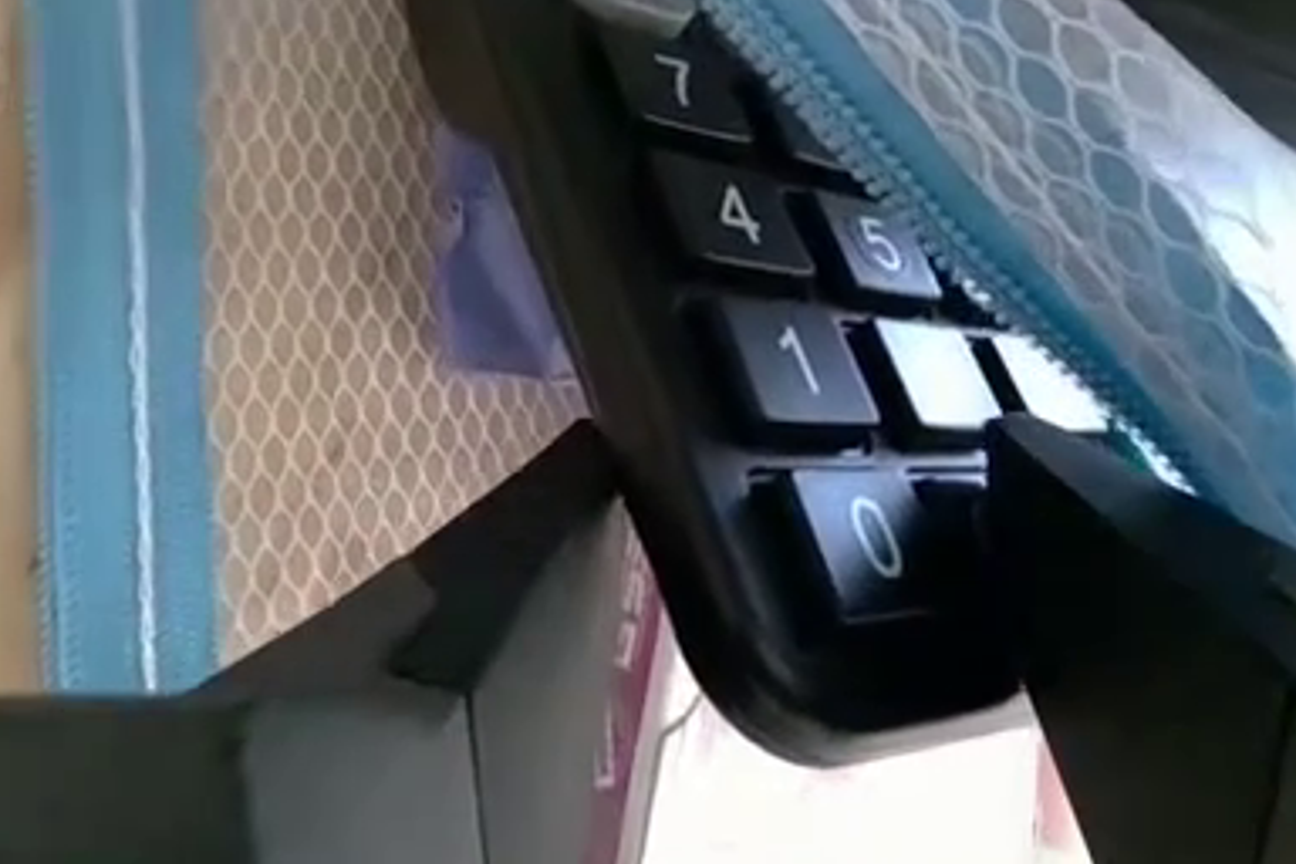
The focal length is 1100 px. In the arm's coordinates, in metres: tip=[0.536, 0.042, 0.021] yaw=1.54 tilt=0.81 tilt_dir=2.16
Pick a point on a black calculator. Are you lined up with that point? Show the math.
Black calculator: pixel (781, 305)
Spot straight below the gripper: (820, 459)
Offset right in the image ≈ -0.009 m
Offset up in the image ≈ 0.015 m
Image right, in the arm's axes = (cos(yaw), sin(yaw)) = (cos(1.54), sin(1.54)) = (0.031, 1.000)
Image up, in the arm's axes = (-sin(yaw), cos(yaw)) = (-1.000, 0.031)
Move = offset right × image right + offset up × image up = -0.009 × (0.031, 1.000) + 0.015 × (-1.000, 0.031) = (-0.015, -0.009) m
Target = tip + move = (0.536, 0.042) + (-0.015, -0.009) = (0.521, 0.033) m
Distance to move = √((-0.015)² + (-0.009)²) = 0.017 m
Lined up (within 0.02 m)? 0.017 < 0.02, so yes
